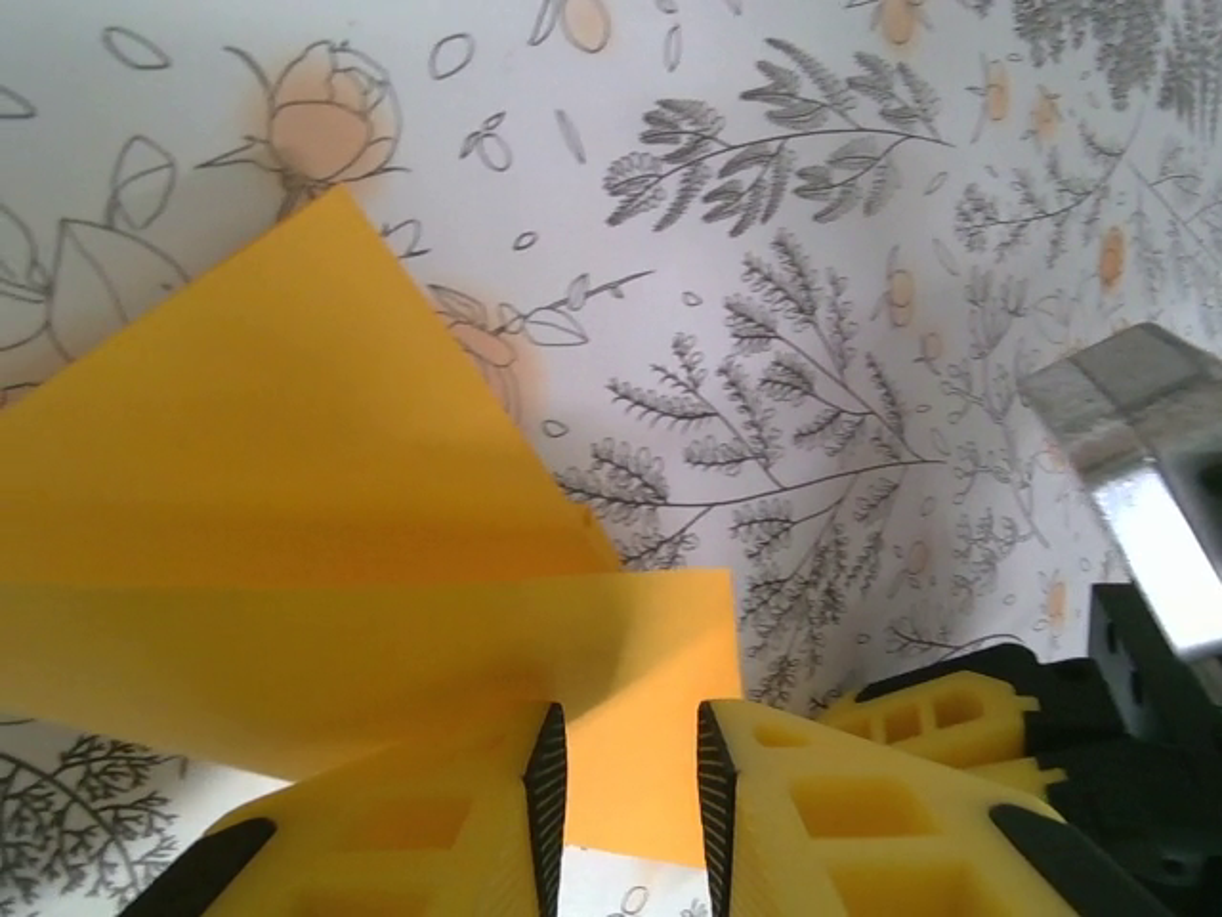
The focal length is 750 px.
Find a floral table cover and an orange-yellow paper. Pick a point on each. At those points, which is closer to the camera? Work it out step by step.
Floral table cover: at (753, 249), depth ~ 14.7 cm
Orange-yellow paper: at (291, 428), depth ~ 9.5 cm
Comparison: 9.5 < 14.7
Closer: orange-yellow paper
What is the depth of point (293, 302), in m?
0.093
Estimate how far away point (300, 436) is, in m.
0.096
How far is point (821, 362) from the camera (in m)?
0.163
